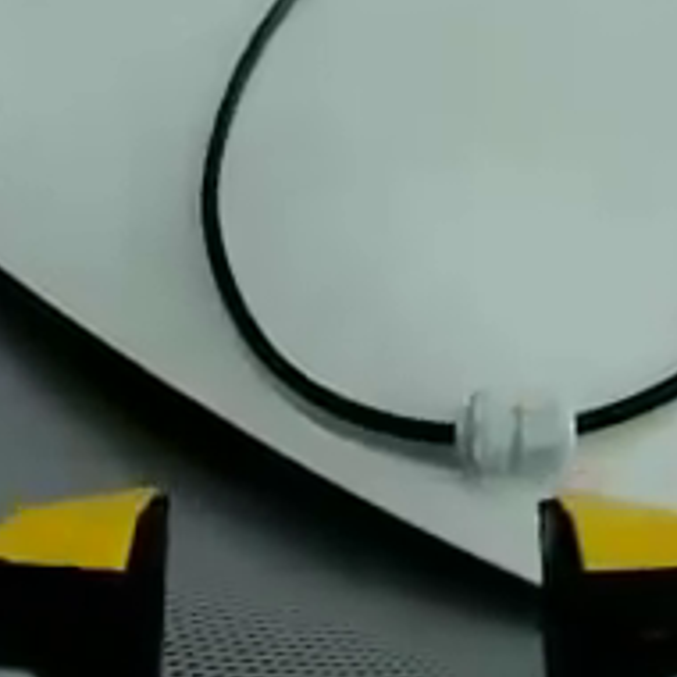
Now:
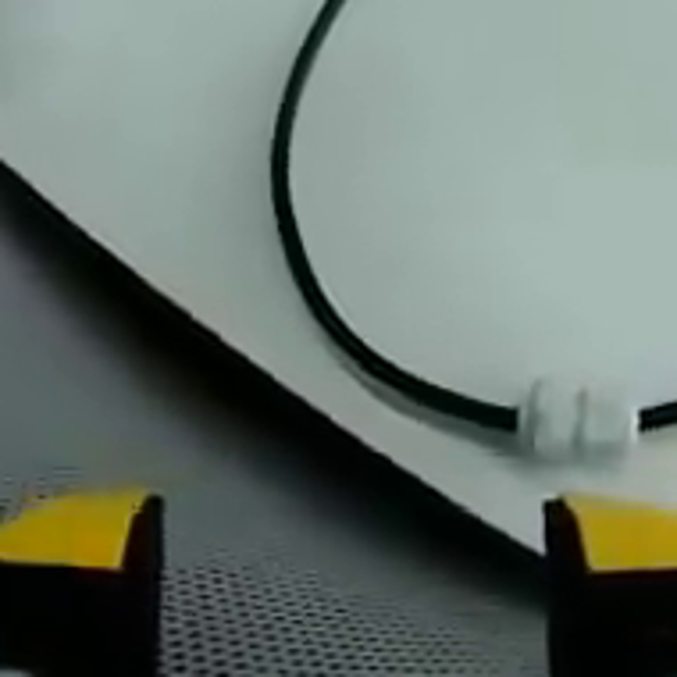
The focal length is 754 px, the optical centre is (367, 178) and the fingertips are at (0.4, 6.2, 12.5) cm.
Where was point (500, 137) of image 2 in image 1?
[421, 164]
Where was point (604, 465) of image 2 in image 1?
[544, 472]
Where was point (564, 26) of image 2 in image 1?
[480, 54]
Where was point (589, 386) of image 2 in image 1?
[523, 397]
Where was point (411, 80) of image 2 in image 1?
[332, 116]
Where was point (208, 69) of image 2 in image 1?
[134, 119]
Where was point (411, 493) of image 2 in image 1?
[356, 513]
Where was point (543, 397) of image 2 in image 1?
[480, 409]
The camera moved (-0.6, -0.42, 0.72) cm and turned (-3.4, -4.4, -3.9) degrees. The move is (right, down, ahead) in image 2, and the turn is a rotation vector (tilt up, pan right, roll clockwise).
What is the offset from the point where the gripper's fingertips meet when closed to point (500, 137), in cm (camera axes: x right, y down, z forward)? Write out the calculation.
Match in image 1: (421, 164)
Lens distortion: too large to triangulate
Depth by eye ~ 25.9 cm
Right of the camera = (x - centre x) * depth / focal length = (500 - 367) * 25.9 / 754 = 4.6 cm
Down from the camera = (y - centre y) * depth / focal length = (137 - 178) * 25.9 / 754 = -1.4 cm
Offset = (right, down, depth) - fingertips = (4.6, -1.4, 25.9) - (0.4, 6.2, 12.5) = (4.2, -7.6, 13.4) cm
Is that point where the fingertips would close? no
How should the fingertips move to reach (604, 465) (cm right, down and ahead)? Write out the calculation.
Match in image 1: (544, 472)
Lens distortion: too large to triangulate
Depth by eye ~ 19.3 cm
Right of the camera ~ 6.6 cm
Down from the camera ~ 8.1 cm
Offset = (right, down, depth) - fingertips = (6.6, 8.1, 19.3) - (0.4, 6.2, 12.5) = (6.2, 1.9, 6.8) cm
Is that point where the fingertips would close? no
